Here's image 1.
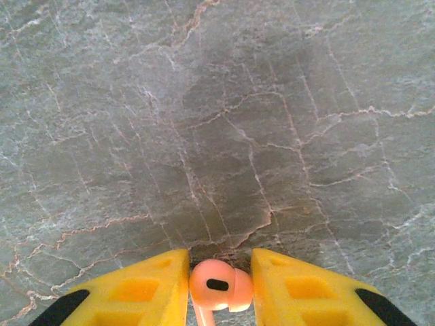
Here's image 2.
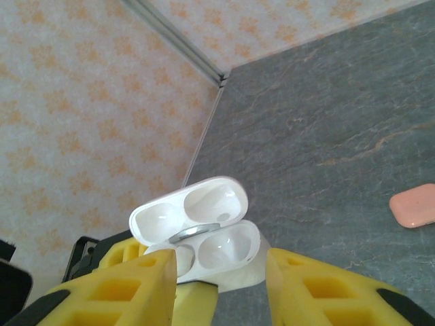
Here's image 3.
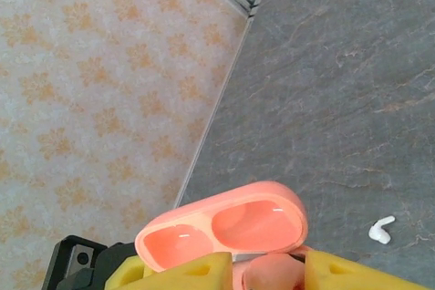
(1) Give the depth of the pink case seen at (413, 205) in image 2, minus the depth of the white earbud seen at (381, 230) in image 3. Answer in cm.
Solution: -5.6
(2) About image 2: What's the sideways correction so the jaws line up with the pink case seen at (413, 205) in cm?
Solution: 23.4 to the right
